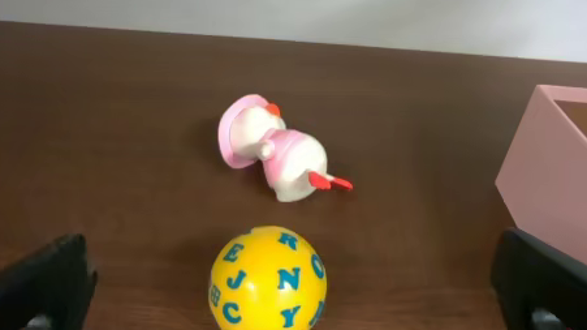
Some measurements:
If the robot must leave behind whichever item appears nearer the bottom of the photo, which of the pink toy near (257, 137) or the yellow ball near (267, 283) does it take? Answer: the pink toy
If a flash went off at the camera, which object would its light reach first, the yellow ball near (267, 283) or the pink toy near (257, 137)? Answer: the yellow ball
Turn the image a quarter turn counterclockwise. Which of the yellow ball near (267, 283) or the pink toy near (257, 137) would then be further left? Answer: the pink toy
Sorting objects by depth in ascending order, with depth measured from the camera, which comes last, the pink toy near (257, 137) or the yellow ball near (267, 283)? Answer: the pink toy
